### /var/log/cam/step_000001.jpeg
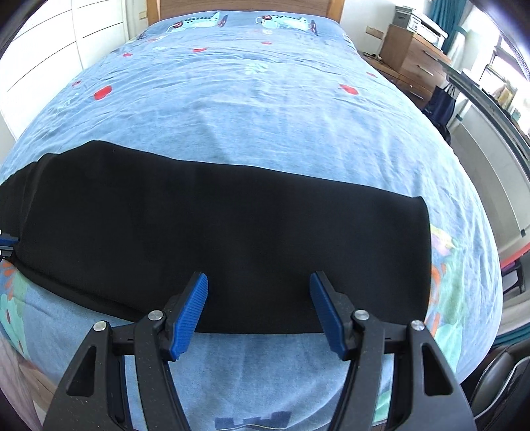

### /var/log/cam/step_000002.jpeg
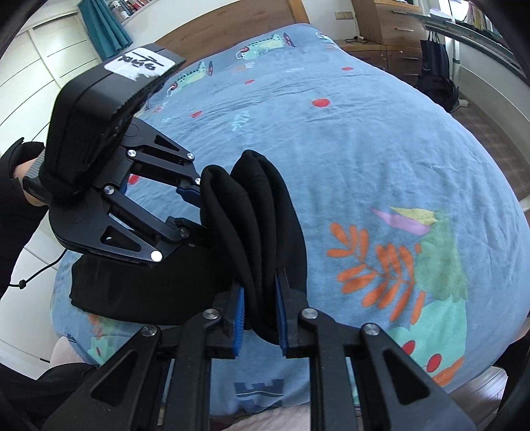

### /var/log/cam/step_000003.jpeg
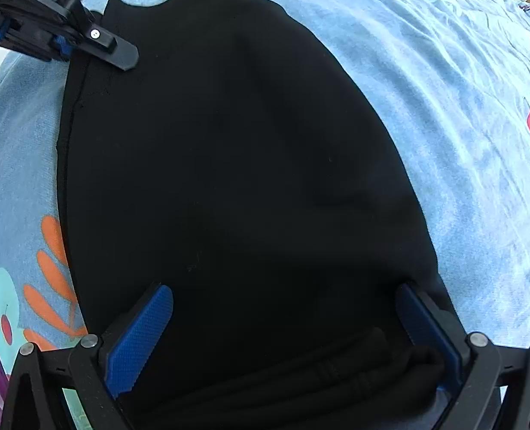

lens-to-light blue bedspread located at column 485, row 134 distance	128mm
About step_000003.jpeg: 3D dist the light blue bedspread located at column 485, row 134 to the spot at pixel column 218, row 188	176mm
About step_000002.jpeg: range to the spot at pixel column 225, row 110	546mm
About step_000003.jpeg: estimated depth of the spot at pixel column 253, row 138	121mm
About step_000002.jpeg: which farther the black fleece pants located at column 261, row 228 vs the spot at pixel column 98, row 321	the spot at pixel column 98, row 321
